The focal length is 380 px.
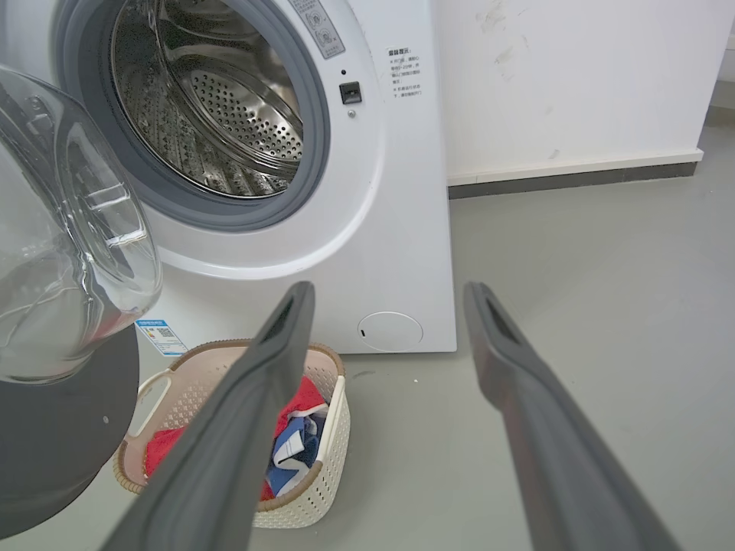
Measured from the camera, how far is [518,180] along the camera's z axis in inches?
41.17

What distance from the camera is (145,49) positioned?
698mm

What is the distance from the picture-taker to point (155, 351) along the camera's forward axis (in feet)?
2.839

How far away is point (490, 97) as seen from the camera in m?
0.913

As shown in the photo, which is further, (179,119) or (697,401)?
(179,119)

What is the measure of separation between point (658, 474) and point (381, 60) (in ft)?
2.063

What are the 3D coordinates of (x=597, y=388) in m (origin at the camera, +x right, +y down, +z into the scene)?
(0.374, 0.184, 0.599)

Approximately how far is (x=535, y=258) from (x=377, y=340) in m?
0.442

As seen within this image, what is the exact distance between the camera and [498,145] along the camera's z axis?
0.989 metres

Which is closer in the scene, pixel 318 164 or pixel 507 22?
pixel 318 164

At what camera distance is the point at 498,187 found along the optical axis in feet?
3.496

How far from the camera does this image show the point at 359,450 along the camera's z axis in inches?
23.84

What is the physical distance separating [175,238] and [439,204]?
0.409 metres

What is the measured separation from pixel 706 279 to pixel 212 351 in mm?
939

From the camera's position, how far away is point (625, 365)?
61.7 centimetres

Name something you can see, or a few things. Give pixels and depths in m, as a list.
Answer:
- machine [392, 229]: 0.511 m

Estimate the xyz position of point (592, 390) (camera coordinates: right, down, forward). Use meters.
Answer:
(0.366, 0.187, 0.598)

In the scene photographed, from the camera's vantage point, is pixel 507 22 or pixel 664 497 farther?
pixel 507 22
